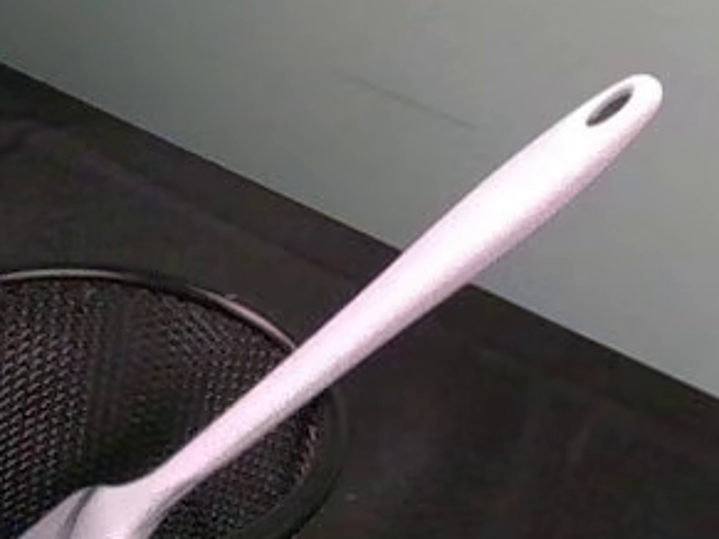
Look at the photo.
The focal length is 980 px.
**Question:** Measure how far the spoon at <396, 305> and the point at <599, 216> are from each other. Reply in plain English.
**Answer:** Close to 56.5cm.

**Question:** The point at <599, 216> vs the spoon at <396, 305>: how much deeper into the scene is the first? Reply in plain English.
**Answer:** Looks like 53.5cm.

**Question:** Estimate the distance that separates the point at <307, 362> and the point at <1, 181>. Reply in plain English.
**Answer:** About 28.2cm apart.

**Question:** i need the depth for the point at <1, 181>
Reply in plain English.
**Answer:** Depth: 43.8cm.

